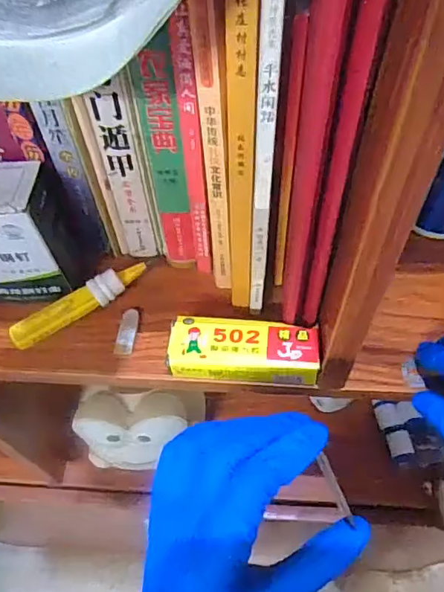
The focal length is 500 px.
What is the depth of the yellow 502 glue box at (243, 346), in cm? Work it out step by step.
Endpoints: (167, 346), (320, 357)
Real span: about 10.5 cm
Span in pixels = sqrt((320 - 167)^2 + (357 - 346)^2) = 153 px
Distance = focal length * real span / span in pixels = 500 * 10.5 / 153 = 34.3 cm
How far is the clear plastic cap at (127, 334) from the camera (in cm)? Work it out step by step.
Endpoints: (133, 308), (121, 355)
Real span: about 3.6 cm
Span in pixels = sqrt((133 - 121)^2 + (355 - 308)^2) = 49 px
Distance = focal length * real span / span in pixels = 500 * 3.6 / 49 = 36.7 cm
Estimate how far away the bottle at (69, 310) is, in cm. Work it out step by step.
Endpoints: (11, 343), (146, 264)
Real span: about 11.6 cm
Span in pixels = sqrt((146 - 11)^2 + (343 - 264)^2) = 156 px
Distance = focal length * real span / span in pixels = 500 * 11.6 / 156 = 37.2 cm
